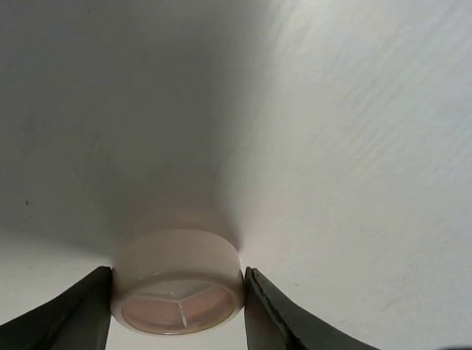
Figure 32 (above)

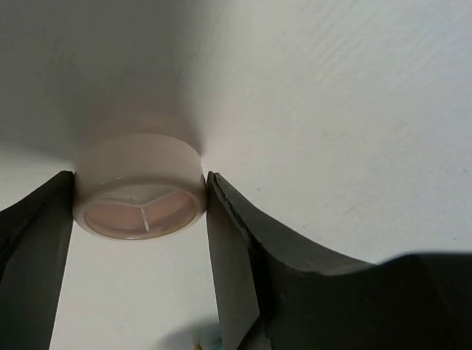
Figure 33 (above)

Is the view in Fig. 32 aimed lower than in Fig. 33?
no
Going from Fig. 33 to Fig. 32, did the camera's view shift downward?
no
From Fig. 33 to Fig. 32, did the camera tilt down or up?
up
